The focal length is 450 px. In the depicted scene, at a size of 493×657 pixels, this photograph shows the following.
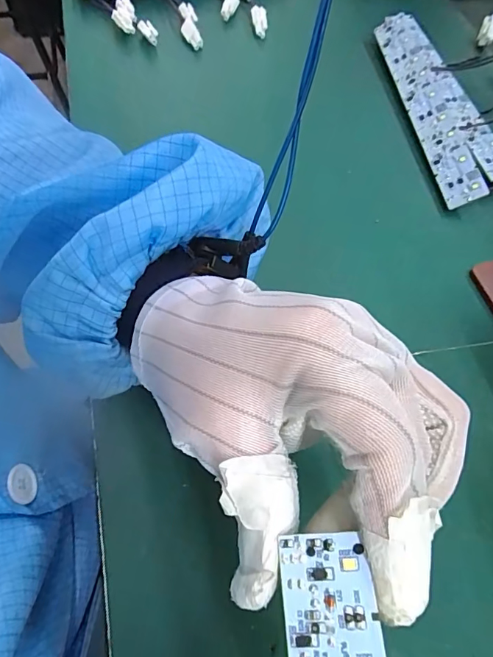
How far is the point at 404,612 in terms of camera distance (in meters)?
0.11

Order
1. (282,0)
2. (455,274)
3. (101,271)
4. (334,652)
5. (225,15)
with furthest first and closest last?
(282,0) > (225,15) > (455,274) > (101,271) > (334,652)

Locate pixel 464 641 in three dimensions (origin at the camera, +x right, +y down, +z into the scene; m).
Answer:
(0.093, 0.136, 0.193)

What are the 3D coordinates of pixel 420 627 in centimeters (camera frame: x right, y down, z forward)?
(7.5, 13.0, 19.3)

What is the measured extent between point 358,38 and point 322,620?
1.469 feet

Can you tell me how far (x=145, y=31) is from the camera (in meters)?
0.36

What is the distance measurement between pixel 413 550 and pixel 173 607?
0.12 meters

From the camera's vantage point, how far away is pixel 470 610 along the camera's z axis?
0.651ft

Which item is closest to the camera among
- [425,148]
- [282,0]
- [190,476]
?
[190,476]

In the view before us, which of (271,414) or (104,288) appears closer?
(271,414)

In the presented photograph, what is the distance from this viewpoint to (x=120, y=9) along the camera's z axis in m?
0.37

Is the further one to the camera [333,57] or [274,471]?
[333,57]

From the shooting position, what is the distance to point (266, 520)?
12.6 centimetres

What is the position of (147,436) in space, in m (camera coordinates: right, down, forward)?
(-0.050, 0.055, 0.219)

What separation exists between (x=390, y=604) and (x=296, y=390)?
59 mm

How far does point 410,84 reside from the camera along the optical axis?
13.76 inches

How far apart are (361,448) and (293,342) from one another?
3.4 cm

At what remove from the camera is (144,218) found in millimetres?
156

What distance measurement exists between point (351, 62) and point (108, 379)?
1.209ft

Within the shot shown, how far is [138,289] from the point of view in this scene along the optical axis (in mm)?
173

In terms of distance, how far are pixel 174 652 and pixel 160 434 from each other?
9.1cm

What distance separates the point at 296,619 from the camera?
11.5cm

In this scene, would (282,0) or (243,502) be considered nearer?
(243,502)
